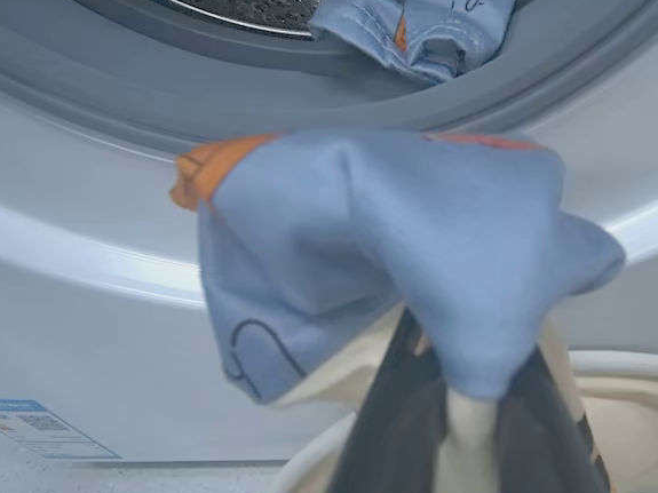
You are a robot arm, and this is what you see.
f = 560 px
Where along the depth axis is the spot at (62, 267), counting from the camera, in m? That's 0.29 m.
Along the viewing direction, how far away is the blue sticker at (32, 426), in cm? Estimated at 45 cm.
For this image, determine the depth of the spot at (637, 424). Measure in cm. It's about 27 cm away.
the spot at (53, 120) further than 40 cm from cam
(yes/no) no
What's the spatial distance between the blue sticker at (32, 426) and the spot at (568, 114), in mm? 428 mm
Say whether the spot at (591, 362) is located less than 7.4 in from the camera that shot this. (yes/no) no
